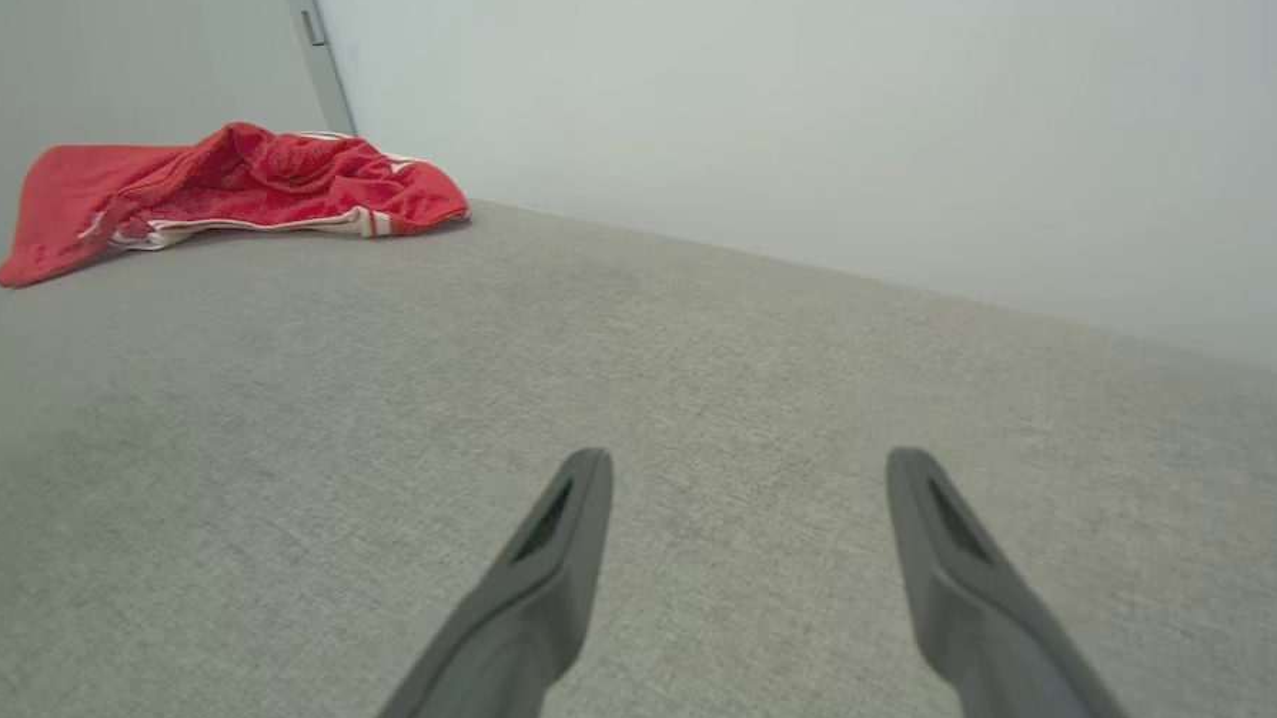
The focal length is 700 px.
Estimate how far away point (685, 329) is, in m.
0.353
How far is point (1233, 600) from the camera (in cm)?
21.1
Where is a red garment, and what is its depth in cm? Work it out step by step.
Position in the image: (114, 197)
Endpoints: (18, 219), (428, 163)
Size in pixels = sqrt((428 - 18)^2 + (219 - 163)^2) = 414 px
Actual size: about 27.4 cm
Distance = focal length * actual size / size in pixels = 700 * 27.4 / 414 = 46.3 cm
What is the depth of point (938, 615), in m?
0.085
